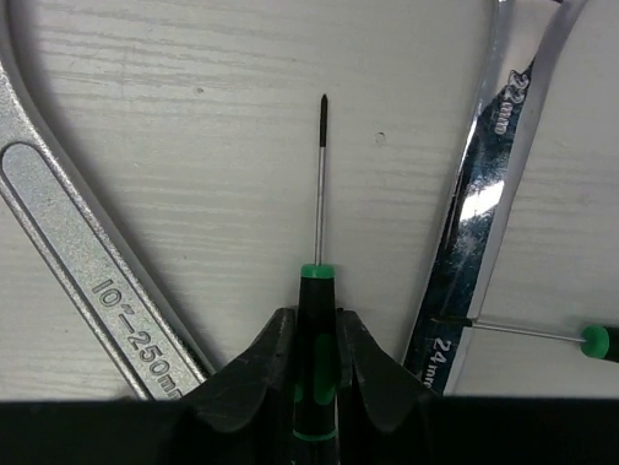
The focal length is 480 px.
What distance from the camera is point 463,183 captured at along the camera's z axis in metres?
0.140

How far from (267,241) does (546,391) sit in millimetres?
104

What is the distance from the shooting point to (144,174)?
142mm

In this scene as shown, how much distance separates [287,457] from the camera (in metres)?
0.109

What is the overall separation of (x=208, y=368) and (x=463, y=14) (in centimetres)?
12.8

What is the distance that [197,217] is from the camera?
144 millimetres

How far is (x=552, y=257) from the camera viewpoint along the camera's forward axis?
0.148 metres

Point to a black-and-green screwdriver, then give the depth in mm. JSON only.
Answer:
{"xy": [316, 282], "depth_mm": 140}

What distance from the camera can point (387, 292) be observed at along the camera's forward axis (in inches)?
5.85

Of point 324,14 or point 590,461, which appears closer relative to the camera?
point 590,461

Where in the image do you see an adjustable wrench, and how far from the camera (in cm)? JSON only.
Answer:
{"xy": [76, 243], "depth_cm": 14.0}

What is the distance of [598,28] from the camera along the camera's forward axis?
0.138m

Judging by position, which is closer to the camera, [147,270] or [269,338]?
[269,338]

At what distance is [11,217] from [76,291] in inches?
1.17

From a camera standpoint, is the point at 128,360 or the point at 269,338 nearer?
the point at 269,338

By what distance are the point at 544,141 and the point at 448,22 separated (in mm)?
45

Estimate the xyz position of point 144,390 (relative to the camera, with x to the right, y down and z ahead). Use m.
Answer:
(-0.051, 0.049, 0.147)

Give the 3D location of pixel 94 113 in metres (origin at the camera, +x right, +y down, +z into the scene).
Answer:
(-0.061, -0.034, 0.139)

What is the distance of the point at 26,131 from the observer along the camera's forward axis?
0.133m

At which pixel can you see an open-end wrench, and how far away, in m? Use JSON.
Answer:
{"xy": [486, 195], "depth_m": 0.142}
